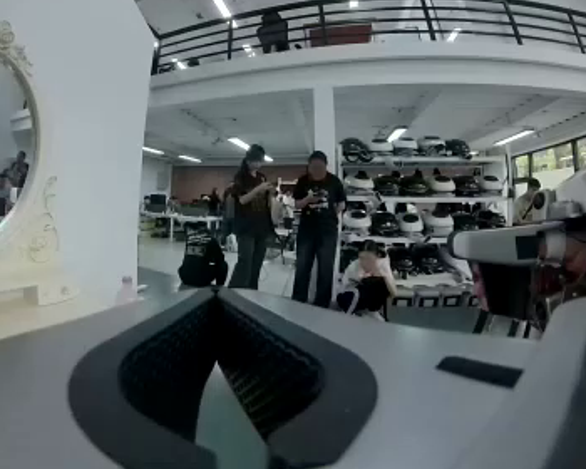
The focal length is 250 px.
1. distance from camera to the spot at x=223, y=54?
A. 1.66 m B. 0.98 m C. 2.79 m
C
2. In the actual world, the spot at x=163, y=185 is how far from the spot at x=437, y=230?
A. 3.32 m B. 2.01 m C. 5.47 m
C
3. Is it the spot at x=148, y=139 or the spot at x=238, y=265 that's closer to the camera?
A. the spot at x=238, y=265 B. the spot at x=148, y=139
A
4. How far back from the lens is the spot at x=437, y=230?
A. 7.62 m B. 12.56 m C. 2.80 m D. 4.62 m
C
